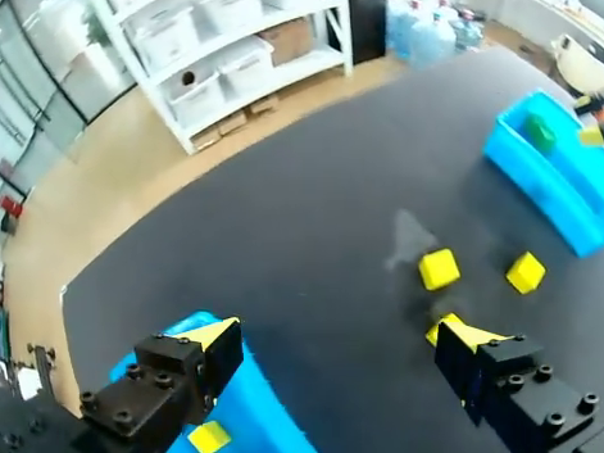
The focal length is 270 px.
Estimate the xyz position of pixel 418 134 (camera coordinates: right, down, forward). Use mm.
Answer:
(168, -137, 352)

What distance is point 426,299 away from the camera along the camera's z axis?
0.257 m

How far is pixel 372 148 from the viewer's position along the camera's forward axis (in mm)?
356

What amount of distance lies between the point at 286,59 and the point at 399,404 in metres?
1.704

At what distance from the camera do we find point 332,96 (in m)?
1.483

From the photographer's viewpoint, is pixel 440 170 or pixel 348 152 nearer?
pixel 440 170

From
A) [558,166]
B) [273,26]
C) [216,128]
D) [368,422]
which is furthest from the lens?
[216,128]

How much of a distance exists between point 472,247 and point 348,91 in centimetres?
148.2

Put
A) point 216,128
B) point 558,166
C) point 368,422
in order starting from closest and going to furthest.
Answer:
point 368,422
point 558,166
point 216,128

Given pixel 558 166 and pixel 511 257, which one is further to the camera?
pixel 558 166

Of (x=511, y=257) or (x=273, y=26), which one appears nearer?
(x=511, y=257)

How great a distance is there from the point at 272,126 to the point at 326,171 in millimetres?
1226

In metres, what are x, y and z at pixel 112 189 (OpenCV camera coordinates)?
(-1.345, -0.251, 1.542)

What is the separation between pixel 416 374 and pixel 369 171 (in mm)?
251

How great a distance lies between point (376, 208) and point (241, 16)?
1.253 m

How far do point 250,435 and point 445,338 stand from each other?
26.0 cm

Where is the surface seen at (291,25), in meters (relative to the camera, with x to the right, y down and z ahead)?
(-0.101, -1.143, 1.231)

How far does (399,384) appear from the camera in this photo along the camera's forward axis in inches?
8.89

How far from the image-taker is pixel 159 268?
1.107 ft

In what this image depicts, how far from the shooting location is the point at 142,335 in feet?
0.989

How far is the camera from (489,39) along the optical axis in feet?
5.077

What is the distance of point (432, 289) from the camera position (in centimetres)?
26.0

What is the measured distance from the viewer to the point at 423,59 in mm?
1289
